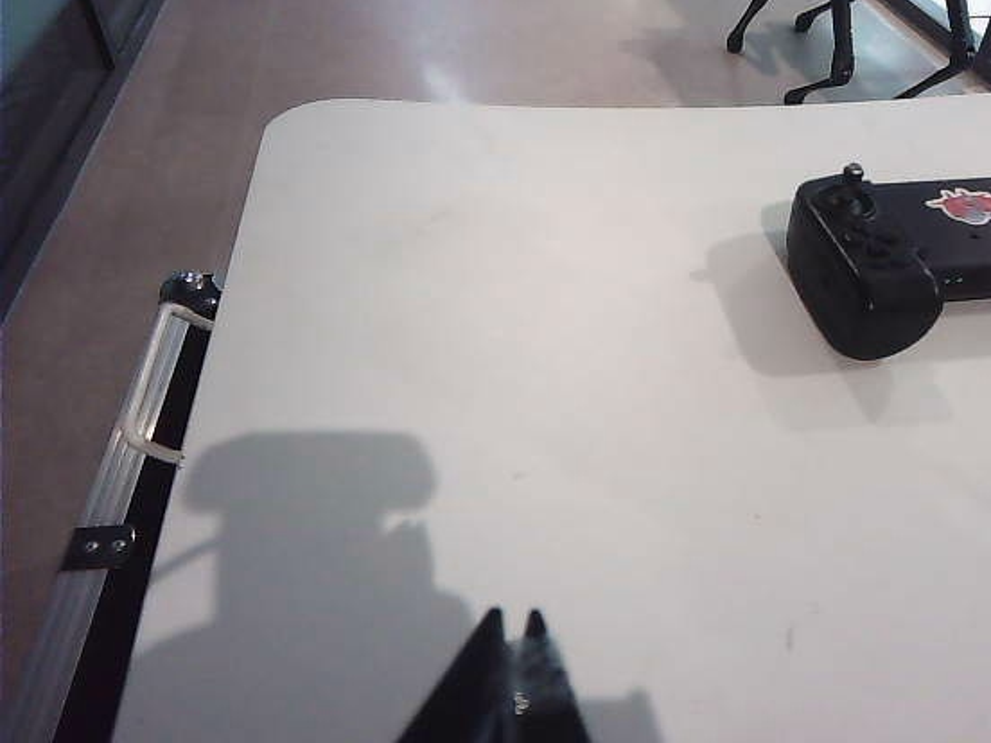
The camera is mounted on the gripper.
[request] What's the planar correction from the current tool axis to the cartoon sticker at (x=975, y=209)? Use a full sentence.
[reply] The sideways and vertical offset from the gripper's axis to the cartoon sticker at (x=975, y=209) is 0.206 m to the right and 0.079 m down.
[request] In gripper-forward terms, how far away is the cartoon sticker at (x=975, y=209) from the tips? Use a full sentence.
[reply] The along-axis distance from the fingertips to the cartoon sticker at (x=975, y=209) works out to 0.336 m.
